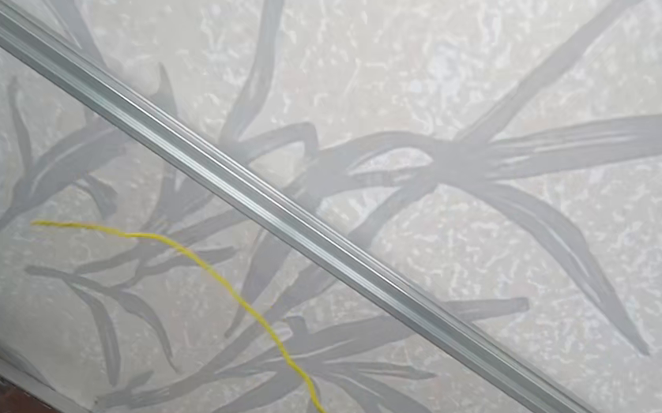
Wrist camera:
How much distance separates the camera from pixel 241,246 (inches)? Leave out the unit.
23.0

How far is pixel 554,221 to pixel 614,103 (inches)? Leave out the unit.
4.3

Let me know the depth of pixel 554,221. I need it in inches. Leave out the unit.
20.2

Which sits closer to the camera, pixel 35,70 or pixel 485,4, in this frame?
pixel 485,4

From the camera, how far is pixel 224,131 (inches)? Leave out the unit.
21.4

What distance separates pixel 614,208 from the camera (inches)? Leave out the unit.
19.6

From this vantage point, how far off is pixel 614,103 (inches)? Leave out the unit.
18.4

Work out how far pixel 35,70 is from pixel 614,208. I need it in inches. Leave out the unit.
22.7

